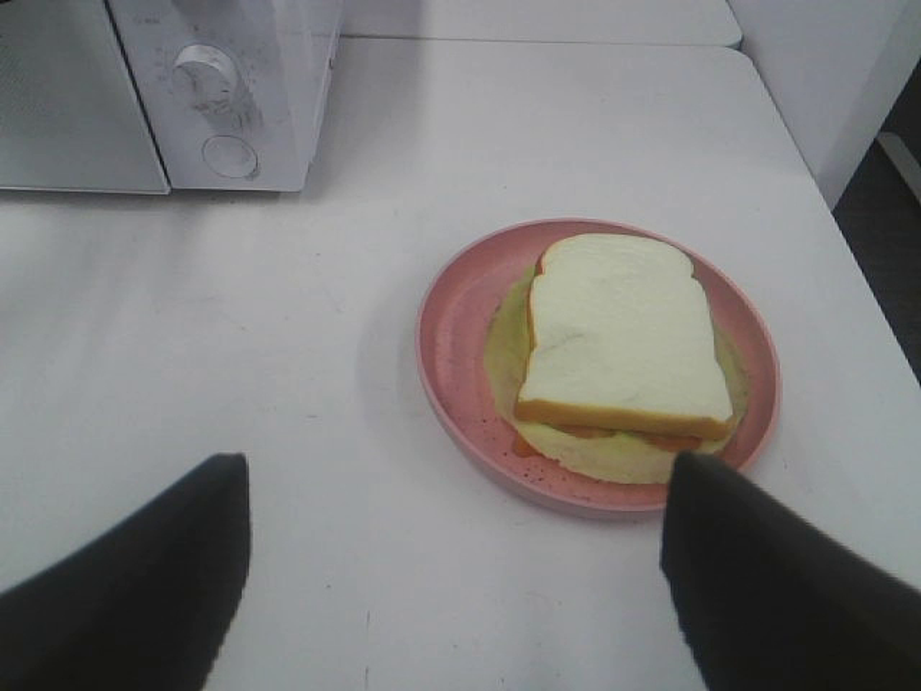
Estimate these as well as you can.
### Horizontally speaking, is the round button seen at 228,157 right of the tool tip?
no

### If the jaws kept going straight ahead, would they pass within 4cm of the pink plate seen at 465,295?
no

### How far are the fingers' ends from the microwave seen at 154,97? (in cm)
42.3

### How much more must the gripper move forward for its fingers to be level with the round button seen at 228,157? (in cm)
40.0

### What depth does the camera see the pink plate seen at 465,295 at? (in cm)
46.1

